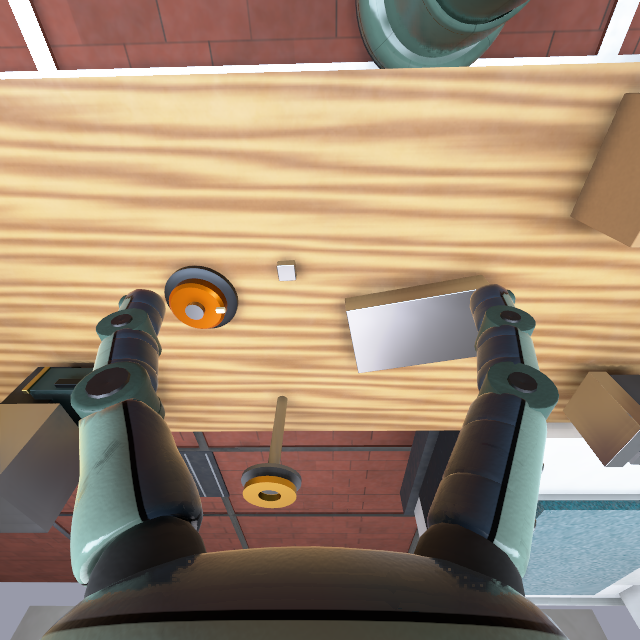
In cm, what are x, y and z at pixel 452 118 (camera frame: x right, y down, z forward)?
(20.2, -30.7, 48.1)

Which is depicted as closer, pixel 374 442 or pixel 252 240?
pixel 252 240

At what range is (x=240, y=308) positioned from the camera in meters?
0.691

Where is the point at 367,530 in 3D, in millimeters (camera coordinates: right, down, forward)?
(529, 2344, 3521)

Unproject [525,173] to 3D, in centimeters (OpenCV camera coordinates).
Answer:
(34.2, -24.4, 52.6)

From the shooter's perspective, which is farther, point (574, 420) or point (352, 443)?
point (352, 443)

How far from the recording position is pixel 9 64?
3.787 ft

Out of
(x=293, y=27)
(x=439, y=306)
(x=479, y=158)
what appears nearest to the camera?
(x=479, y=158)

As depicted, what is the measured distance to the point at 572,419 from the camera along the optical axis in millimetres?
771

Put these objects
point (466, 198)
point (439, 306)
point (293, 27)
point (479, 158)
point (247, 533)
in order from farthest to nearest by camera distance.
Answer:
point (247, 533) > point (293, 27) > point (439, 306) > point (466, 198) > point (479, 158)

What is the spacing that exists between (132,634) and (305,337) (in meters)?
0.711

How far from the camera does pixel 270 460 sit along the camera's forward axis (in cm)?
71.0

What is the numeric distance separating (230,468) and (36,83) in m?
2.871

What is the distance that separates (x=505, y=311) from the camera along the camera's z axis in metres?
0.076

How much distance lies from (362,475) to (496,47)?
9.581 ft

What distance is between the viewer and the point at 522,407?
0.053 metres

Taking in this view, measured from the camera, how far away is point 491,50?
1119 millimetres

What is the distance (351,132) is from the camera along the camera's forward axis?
49.3 centimetres

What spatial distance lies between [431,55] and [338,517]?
147.23 inches

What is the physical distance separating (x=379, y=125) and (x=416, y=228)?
0.602 feet

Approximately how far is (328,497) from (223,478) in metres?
1.022

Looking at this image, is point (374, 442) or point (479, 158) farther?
point (374, 442)

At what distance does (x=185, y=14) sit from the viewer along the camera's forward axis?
107.2 cm
